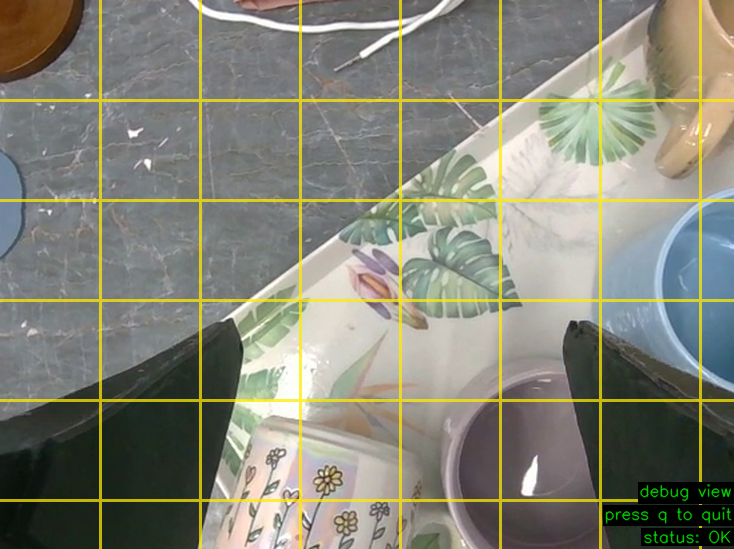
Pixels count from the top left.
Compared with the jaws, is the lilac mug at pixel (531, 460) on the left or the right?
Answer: right
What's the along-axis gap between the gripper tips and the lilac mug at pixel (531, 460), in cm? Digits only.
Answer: 3.5
